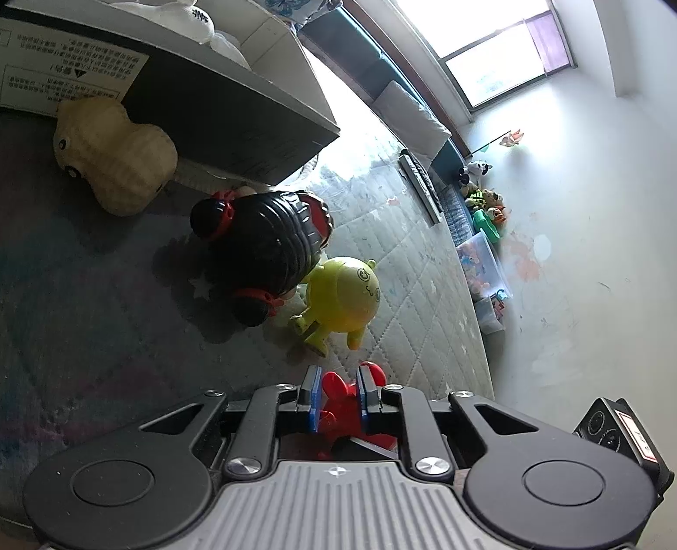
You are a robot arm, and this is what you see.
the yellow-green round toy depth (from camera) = 8 inches
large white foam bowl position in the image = not in the image
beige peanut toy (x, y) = (115, 157)
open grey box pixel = (232, 106)
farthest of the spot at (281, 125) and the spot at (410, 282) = the spot at (410, 282)
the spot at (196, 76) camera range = 5 inches
